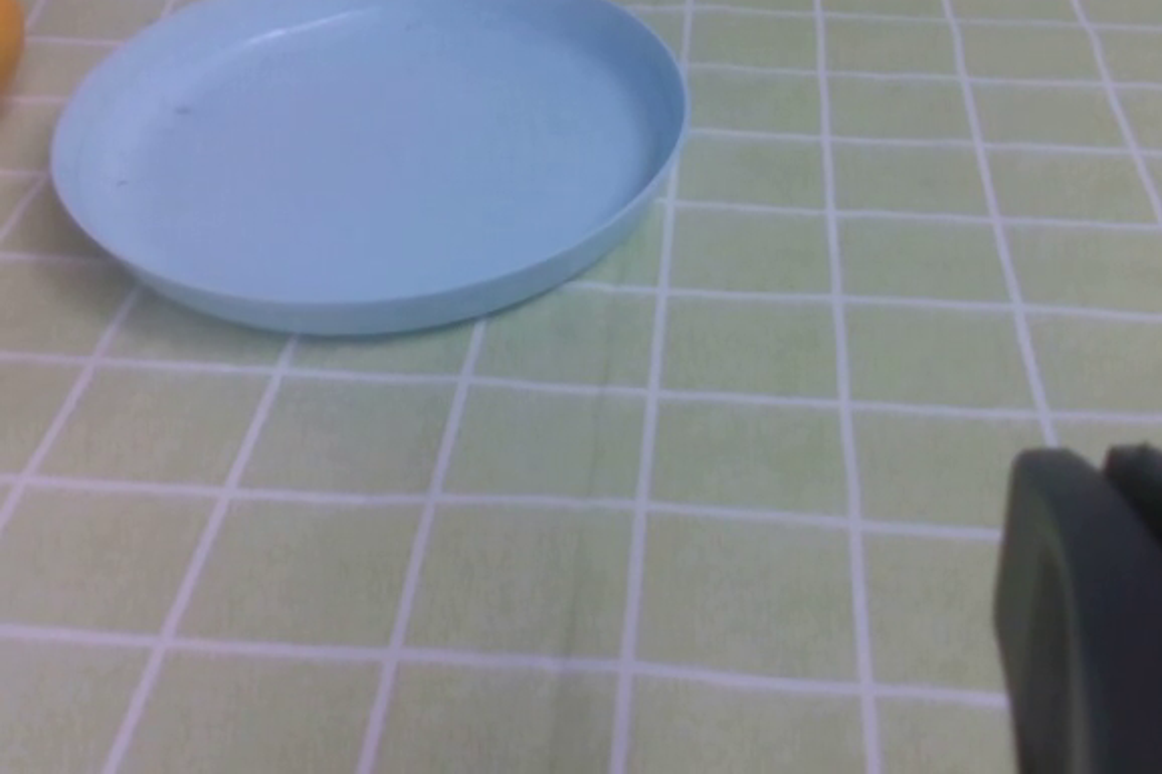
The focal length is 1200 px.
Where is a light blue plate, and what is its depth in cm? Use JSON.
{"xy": [360, 129], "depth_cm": 38.0}
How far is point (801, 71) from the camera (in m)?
0.415
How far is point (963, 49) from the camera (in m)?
0.427
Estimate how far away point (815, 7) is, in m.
0.446
